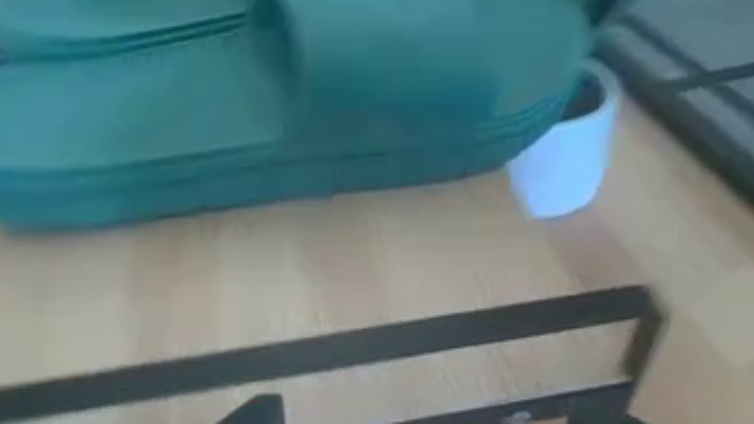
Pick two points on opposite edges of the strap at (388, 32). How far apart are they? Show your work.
Physical size ≈ 8.3 cm
Endpoints: (268, 39), (478, 28)
Size in pixels = √((478 − 268)² + (39 − 28)²) = 210 px
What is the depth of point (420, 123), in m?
0.260
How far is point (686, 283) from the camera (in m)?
0.438
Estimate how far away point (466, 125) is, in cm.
26.6
